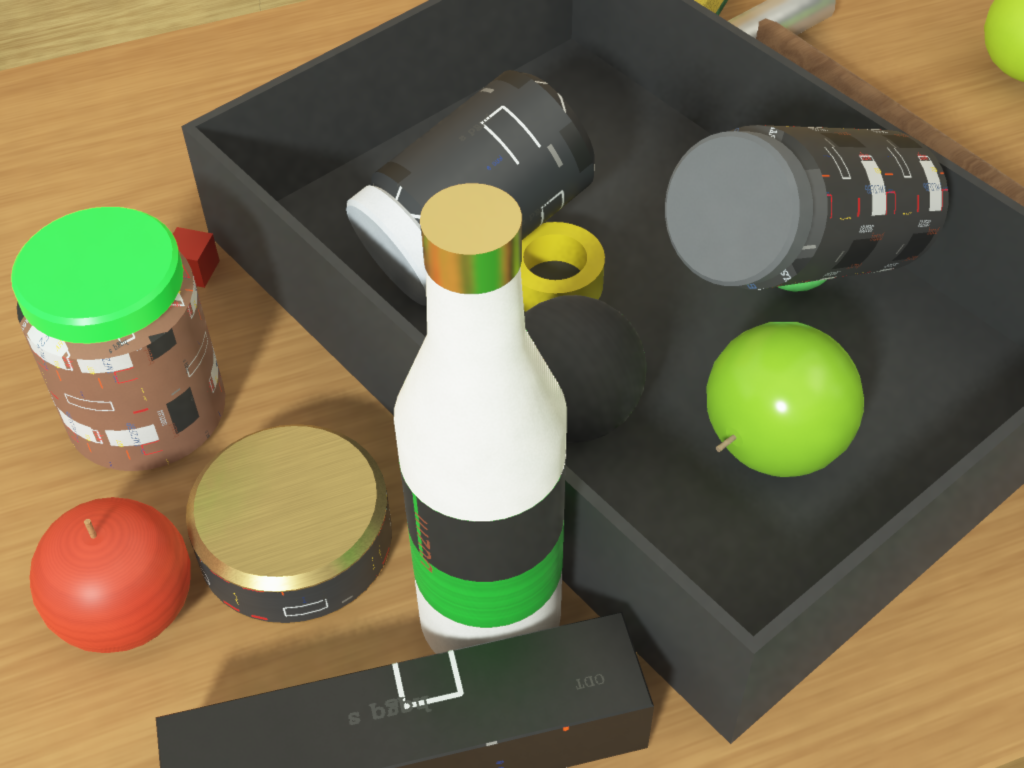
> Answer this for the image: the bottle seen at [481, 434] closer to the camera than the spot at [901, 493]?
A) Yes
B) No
A) Yes
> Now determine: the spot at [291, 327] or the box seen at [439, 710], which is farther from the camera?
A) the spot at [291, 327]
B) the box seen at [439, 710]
A) the spot at [291, 327]
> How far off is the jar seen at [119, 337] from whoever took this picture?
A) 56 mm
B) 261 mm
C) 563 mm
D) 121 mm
C) 563 mm
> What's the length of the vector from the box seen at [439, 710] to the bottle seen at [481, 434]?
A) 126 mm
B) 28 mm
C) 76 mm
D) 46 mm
A) 126 mm
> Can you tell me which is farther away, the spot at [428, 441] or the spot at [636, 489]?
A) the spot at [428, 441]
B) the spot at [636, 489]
B) the spot at [636, 489]
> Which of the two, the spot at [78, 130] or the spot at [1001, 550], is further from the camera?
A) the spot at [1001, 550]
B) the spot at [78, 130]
B) the spot at [78, 130]
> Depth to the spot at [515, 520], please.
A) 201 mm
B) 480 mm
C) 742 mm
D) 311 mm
B) 480 mm
